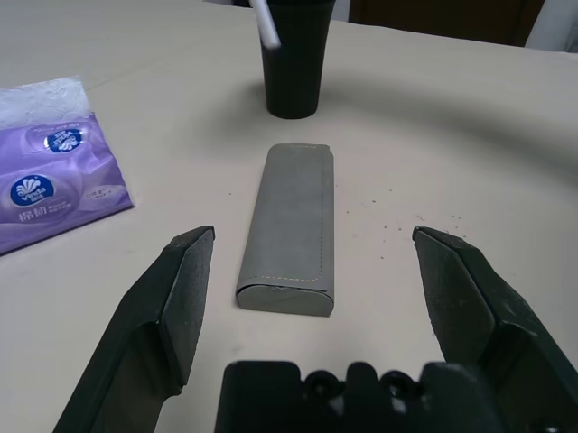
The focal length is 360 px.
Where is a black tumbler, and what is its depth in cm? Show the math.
Pixel: (292, 67)
Opposite edges: (262, 52), (322, 61)
Span in pixels = √((322 - 262)² + (61 - 52)²) = 61 px
True span ≈ 6.3 cm
Distance = focal length · true span / span in pixels = 360 · 6.3 / 61 = 37.2 cm
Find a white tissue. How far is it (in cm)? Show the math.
Pixel: (55, 101)
Opposite edges: (39, 83), (46, 124)
Span in pixels = √((46 - 39)² + (124 - 83)²) = 42 px
True span ≈ 2.9 cm
Distance = focal length · true span / span in pixels = 360 · 2.9 / 42 = 24.9 cm
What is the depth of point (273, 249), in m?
0.222
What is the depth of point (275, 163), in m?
0.287
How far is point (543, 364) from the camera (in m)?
0.068
